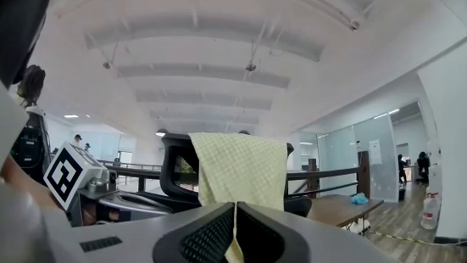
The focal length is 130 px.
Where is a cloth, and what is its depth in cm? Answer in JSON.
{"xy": [241, 167], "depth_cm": 17.2}
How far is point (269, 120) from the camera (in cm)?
523.5
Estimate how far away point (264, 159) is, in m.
0.183
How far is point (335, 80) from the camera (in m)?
2.156
